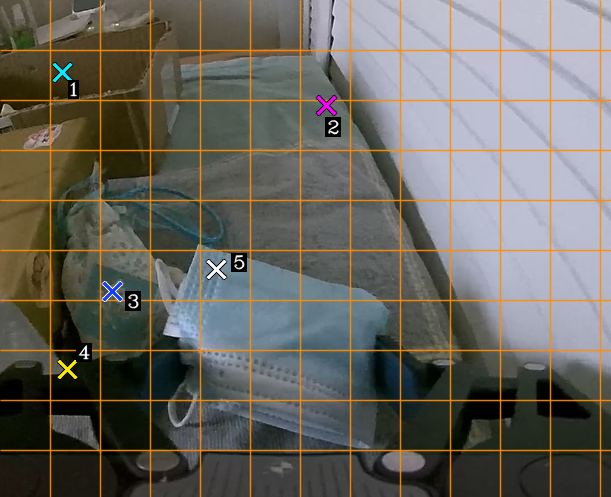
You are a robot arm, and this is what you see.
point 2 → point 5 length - 23 centimeters
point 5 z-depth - 13 centimeters
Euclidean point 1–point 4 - 28 centimeters
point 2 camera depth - 32 centimeters
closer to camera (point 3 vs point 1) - point 3
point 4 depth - 15 centimeters
